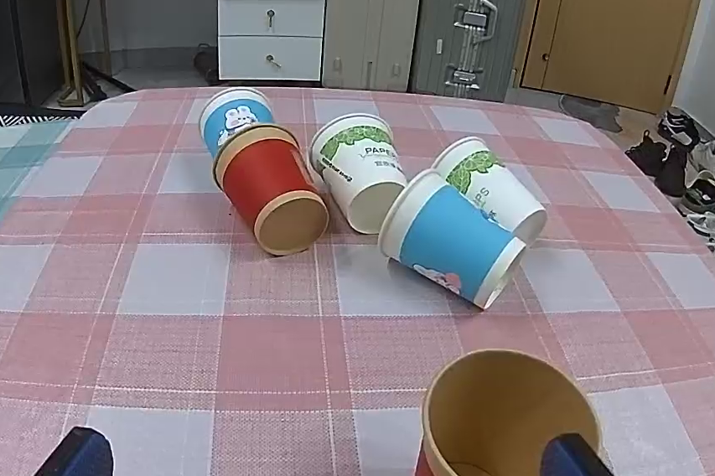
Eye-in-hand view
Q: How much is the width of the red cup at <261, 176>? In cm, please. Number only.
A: 5.8
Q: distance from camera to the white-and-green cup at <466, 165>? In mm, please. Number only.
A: 390
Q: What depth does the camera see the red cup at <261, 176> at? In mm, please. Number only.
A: 370
